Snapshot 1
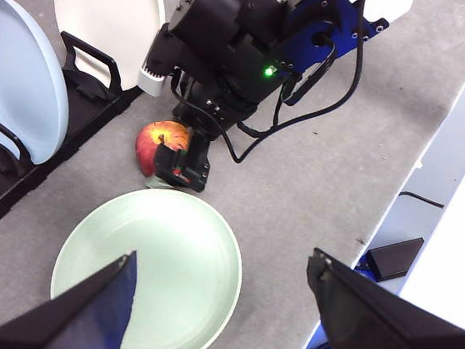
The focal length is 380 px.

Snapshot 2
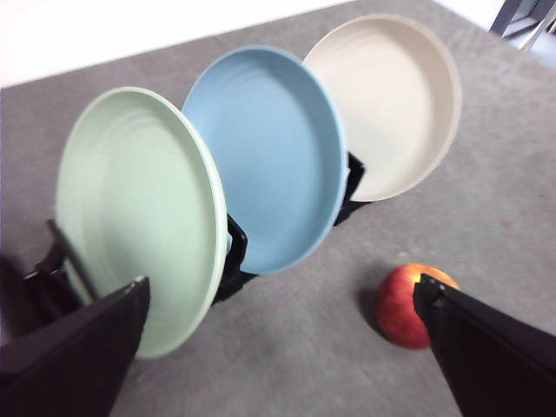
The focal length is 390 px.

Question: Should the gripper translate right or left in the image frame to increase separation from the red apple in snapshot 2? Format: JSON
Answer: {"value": "left"}

